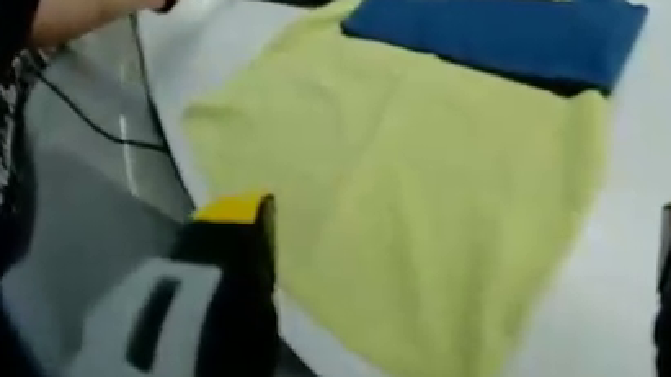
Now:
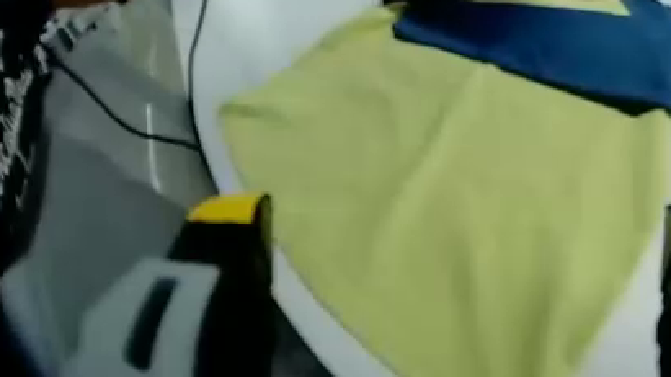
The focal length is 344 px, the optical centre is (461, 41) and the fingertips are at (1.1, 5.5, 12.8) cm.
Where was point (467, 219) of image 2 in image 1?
[406, 206]
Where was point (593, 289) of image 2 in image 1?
[526, 266]
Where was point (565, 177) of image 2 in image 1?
[498, 159]
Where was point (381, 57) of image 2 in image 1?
[328, 54]
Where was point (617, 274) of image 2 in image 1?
[550, 253]
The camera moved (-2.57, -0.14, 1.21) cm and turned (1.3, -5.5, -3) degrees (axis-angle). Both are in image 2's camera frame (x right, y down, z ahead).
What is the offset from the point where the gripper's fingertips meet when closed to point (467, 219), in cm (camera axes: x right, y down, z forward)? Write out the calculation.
In image 1: (406, 206)
Lens distortion: too large to triangulate
Estimated depth ≈ 18.7 cm
Right of the camera ≈ 0.4 cm
Down from the camera ≈ 10.7 cm
Offset = (right, down, depth) − fingertips = (0.4, 10.7, 18.7) − (1.1, 5.5, 12.8) = (-0.7, 5.2, 5.9) cm
Between the fingers? no
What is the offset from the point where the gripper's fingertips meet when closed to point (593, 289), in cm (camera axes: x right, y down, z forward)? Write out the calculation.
In image 1: (526, 266)
Lens distortion: too large to triangulate
Estimated depth ≈ 13.6 cm
Right of the camera ≈ 6.9 cm
Down from the camera ≈ 13.1 cm
Offset = (right, down, depth) − fingertips = (6.9, 13.1, 13.6) − (1.1, 5.5, 12.8) = (5.8, 7.6, 0.8) cm
Between the fingers? no
